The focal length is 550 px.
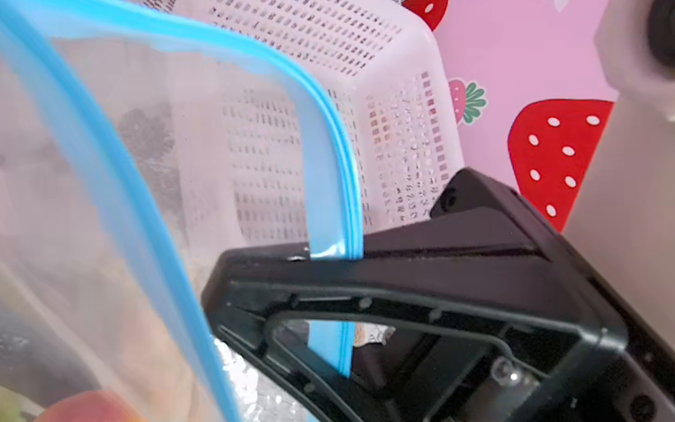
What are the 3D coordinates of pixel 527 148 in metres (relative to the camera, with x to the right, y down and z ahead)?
(0.257, -0.076, 0.801)

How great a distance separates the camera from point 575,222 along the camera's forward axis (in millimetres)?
162

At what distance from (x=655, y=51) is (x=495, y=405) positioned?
3.11 inches

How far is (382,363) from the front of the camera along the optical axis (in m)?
0.156

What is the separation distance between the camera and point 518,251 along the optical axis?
0.144 metres

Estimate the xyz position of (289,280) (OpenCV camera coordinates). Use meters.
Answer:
(-0.011, 0.014, 0.117)

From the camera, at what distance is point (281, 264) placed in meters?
0.120

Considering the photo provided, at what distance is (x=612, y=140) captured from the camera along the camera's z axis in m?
0.149

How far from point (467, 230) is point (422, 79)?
0.542m

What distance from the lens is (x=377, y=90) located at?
2.288ft

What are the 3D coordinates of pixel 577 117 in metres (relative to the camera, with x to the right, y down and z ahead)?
(0.305, -0.109, 0.759)

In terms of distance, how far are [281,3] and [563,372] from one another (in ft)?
1.597

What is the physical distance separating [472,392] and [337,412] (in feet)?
0.111

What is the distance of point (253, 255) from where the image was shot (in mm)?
120

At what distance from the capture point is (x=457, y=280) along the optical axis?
4.99 inches

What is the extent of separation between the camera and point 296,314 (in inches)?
4.74

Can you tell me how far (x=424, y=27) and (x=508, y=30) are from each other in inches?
8.87

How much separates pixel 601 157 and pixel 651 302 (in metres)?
0.037
